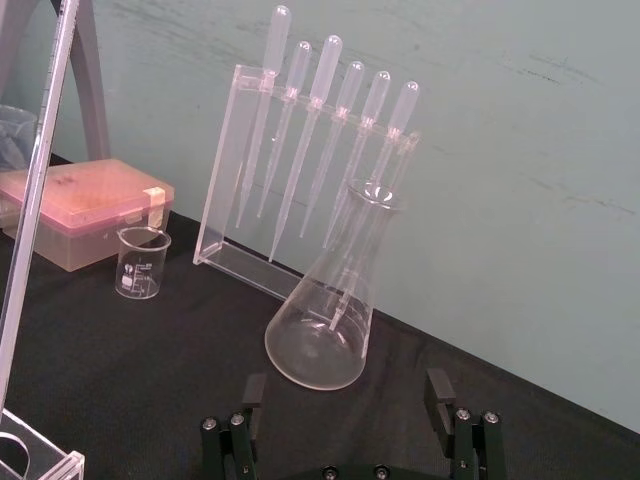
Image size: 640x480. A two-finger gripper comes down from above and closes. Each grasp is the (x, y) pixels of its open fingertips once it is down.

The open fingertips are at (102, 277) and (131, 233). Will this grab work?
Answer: No

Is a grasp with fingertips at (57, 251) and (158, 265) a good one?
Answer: No

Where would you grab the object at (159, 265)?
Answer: [[99, 264], [178, 271]]

